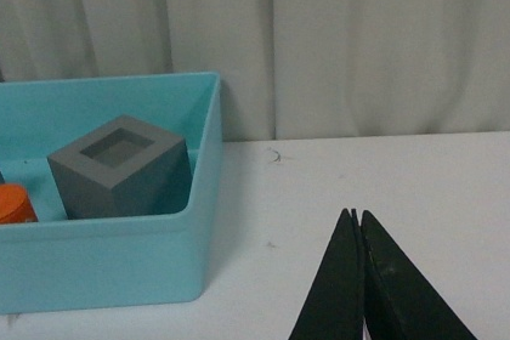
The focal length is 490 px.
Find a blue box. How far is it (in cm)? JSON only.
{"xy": [56, 262], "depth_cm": 36.2}
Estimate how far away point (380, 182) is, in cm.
53.2
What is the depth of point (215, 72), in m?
0.550
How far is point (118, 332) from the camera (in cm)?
38.1
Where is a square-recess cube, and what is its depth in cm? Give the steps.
Position in the image: (125, 169)
Endpoints: (52, 171), (189, 161)
Size in the image = sqrt((189 - 52)^2 + (171 - 161)^2) = 137 px
Real size ≈ 12.4 cm
Depth = focal length * real size / size in the image = 490 * 12.4 / 137 = 44.4 cm
